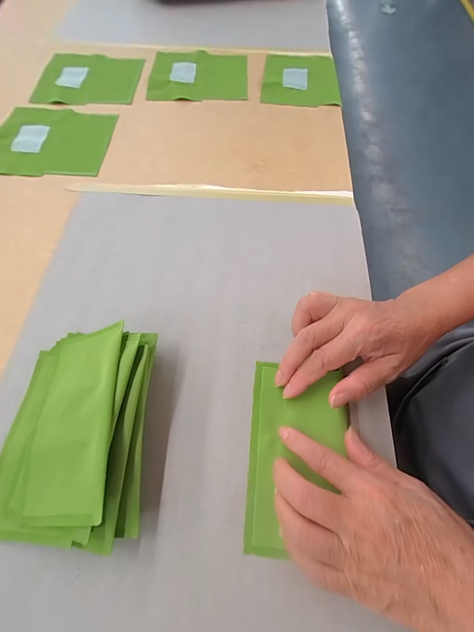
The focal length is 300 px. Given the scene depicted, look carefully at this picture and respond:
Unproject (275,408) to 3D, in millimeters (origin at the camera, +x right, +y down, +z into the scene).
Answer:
(36, 85, 278)

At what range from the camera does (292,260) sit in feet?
1.15

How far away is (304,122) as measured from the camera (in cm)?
45.8

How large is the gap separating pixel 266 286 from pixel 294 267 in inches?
1.59

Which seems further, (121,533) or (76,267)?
(76,267)

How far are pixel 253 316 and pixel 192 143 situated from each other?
28.8cm

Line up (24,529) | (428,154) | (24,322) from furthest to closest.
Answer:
(428,154), (24,322), (24,529)

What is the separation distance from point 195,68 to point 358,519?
0.66 m

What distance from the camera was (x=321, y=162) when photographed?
42.5cm

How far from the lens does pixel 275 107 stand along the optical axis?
0.47 m

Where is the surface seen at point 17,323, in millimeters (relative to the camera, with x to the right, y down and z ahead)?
(-229, 8, 315)

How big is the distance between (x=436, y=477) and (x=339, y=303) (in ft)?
0.63

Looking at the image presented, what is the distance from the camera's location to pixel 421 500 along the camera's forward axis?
202 mm

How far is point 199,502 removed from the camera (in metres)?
0.25

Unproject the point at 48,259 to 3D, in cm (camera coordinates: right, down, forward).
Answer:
(-22.1, -6.6, 35.2)

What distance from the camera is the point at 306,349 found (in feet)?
0.85

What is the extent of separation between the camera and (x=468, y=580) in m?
0.17

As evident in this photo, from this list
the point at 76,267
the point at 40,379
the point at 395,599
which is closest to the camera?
the point at 395,599

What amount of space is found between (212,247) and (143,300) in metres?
0.10

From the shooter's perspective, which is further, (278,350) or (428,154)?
(428,154)

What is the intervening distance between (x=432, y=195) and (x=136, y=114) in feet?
4.92

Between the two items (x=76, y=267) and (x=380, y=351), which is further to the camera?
(x=76, y=267)

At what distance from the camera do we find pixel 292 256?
1.155 ft
